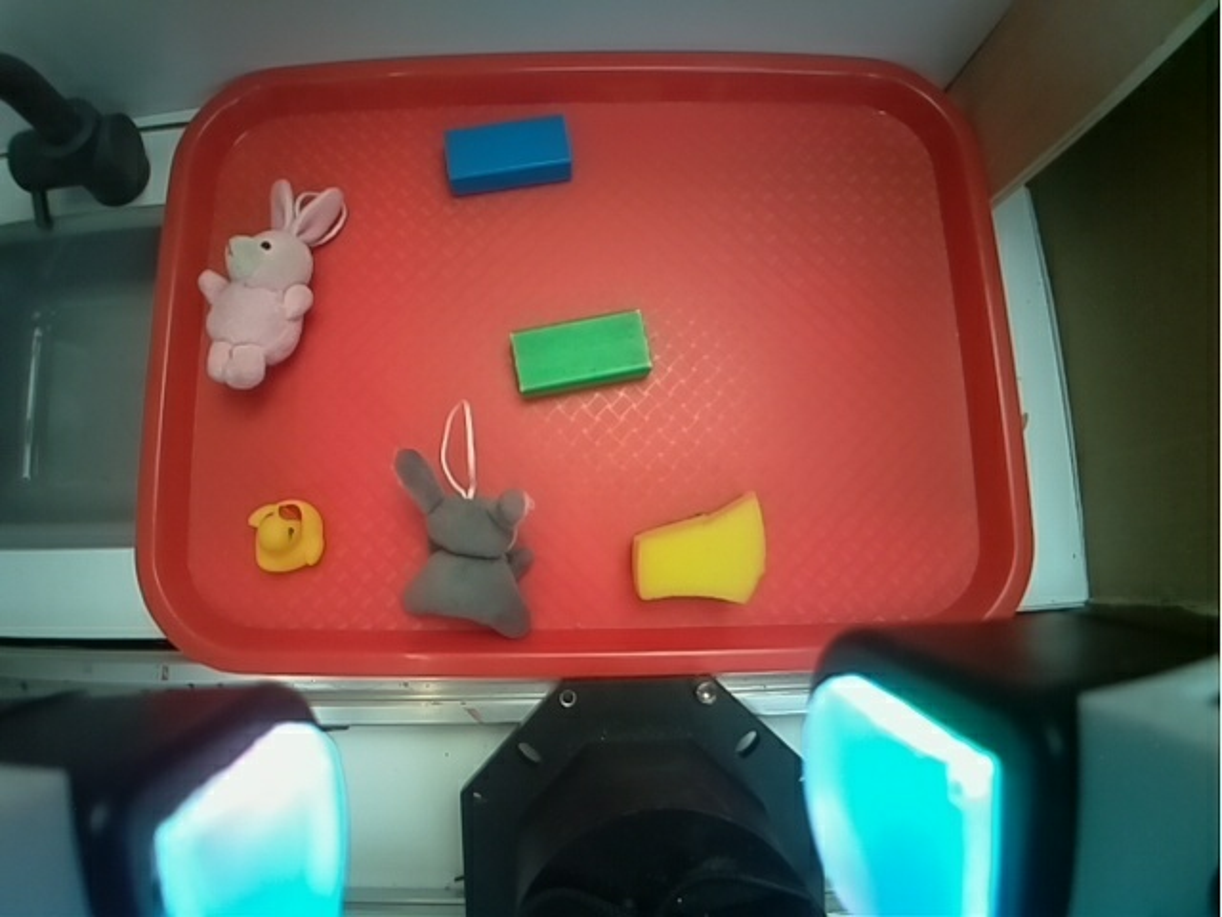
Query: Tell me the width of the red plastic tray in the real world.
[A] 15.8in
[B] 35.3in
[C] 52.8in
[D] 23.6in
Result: [A]
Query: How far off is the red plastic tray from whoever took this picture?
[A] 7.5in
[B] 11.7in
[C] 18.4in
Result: [B]
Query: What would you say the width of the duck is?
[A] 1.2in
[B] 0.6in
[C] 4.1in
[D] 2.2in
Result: [A]
